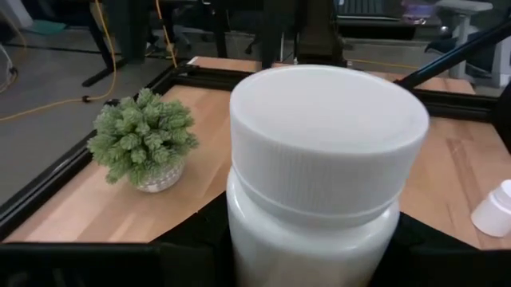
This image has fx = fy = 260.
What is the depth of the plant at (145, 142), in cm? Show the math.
True size ~ 12.0 cm
Edges: (123, 99), (160, 172)
Apparent size = sqrt((160 - 123)**2 + (172 - 99)**2) = 82 px
Depth = focal length * true size / apparent size = 260 * 12.0 / 82 = 38.0 cm
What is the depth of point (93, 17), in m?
2.771
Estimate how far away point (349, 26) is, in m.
0.815
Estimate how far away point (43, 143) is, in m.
2.019
